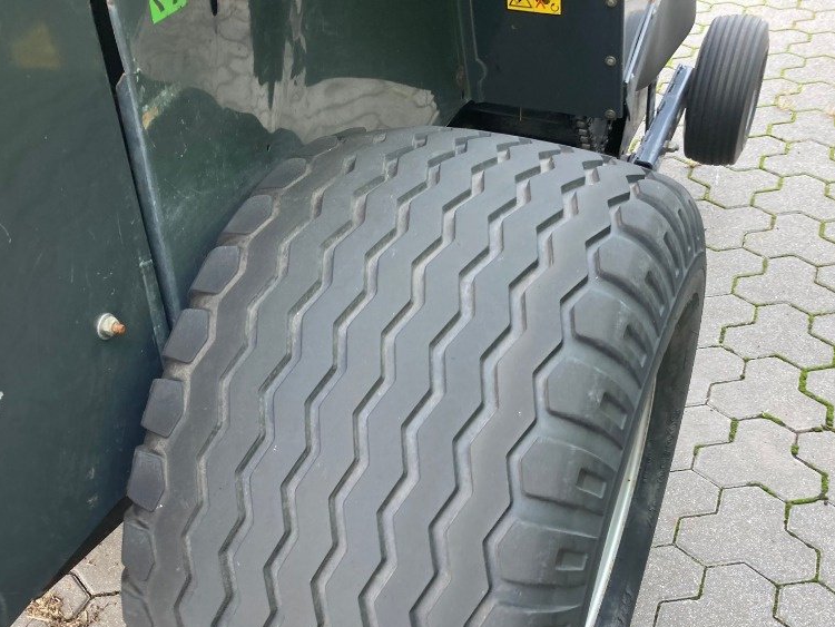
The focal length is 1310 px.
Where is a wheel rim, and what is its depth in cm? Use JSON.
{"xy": [619, 520], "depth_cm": 178.3}
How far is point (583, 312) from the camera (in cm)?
125.5
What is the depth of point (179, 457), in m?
1.239
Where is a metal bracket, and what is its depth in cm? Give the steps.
Pixel: (665, 120)
Edge pixels: (642, 166), (689, 67)
Span in the image = √((689 − 642)² + (166 − 67)²) = 110 px
True span ≈ 19.0 cm
Distance = focal length × true span / span in the image = 1310 × 19.0 / 110 = 226.3 cm
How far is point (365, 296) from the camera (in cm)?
124.1
